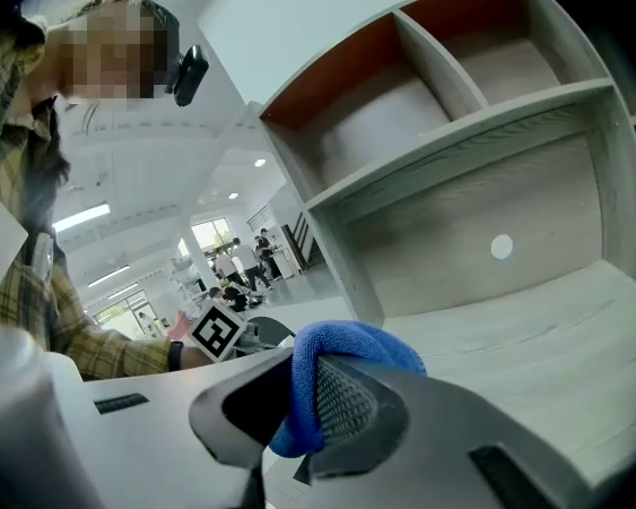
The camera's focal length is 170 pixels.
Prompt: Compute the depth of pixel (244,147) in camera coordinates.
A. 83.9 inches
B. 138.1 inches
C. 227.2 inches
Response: A.

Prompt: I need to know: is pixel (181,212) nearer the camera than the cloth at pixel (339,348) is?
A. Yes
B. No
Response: B.

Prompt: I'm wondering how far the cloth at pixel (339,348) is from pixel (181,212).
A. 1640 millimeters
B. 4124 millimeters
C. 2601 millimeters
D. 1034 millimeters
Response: B.

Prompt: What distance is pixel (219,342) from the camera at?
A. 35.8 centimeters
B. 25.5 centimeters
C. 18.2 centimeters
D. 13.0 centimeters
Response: C.

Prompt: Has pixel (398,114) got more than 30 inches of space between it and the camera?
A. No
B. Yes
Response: A.

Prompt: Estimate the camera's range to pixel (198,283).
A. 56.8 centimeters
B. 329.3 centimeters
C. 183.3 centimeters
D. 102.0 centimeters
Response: B.

